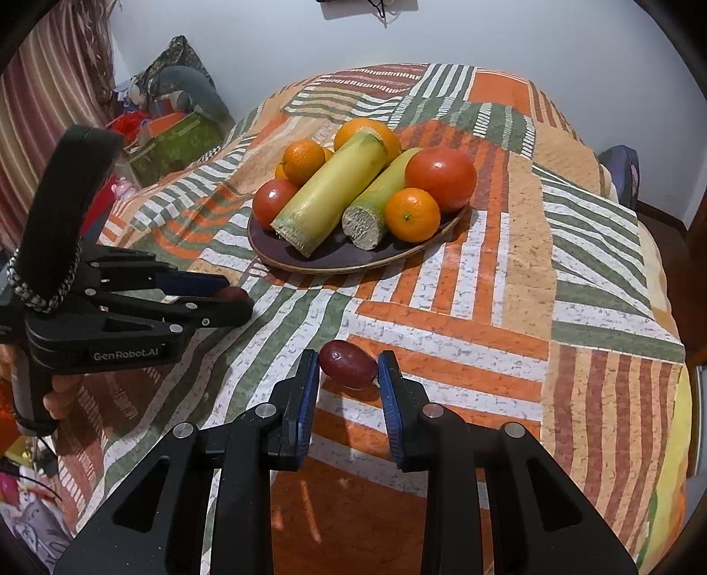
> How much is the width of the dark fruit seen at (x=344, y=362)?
1.8 centimeters
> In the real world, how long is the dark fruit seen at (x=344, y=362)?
2.7 centimeters
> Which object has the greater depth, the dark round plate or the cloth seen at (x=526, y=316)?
the dark round plate
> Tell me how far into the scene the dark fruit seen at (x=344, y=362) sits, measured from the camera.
11.5 centimeters
